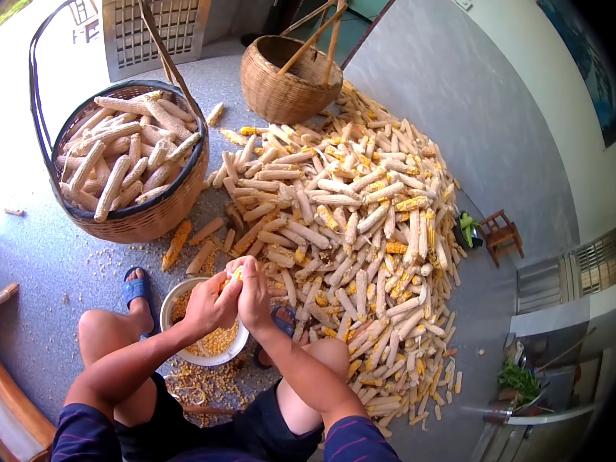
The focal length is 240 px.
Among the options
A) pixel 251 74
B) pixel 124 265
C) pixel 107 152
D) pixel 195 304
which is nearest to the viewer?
pixel 195 304

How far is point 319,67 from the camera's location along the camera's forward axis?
1195 mm

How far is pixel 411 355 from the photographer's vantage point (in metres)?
0.914

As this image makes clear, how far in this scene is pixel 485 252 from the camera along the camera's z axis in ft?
6.072

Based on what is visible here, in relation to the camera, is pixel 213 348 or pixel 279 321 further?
pixel 279 321

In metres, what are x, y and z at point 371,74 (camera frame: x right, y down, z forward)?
(0.546, -1.263, 1.568)

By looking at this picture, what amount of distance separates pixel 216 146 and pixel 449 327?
5.871 ft

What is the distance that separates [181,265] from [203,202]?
0.283m

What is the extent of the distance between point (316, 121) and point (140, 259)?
124.6cm

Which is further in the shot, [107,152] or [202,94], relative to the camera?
[202,94]

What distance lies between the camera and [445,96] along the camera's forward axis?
58.71 inches

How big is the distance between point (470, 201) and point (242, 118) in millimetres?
2377

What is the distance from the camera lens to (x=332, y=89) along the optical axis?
97.2cm

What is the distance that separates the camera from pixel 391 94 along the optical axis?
167.3 centimetres

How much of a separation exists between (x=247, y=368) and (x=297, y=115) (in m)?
1.150

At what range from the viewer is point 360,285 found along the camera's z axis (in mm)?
887

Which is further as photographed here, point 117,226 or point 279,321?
point 279,321

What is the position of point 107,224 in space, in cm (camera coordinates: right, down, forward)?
(-46.1, -1.6, 40.4)

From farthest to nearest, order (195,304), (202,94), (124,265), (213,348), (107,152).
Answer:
1. (202,94)
2. (124,265)
3. (213,348)
4. (107,152)
5. (195,304)

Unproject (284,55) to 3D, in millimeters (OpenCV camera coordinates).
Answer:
(-112, -1050, 1133)

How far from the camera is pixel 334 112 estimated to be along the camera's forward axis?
1616 millimetres

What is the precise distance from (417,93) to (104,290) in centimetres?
235.5

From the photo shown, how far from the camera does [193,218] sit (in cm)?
88.2
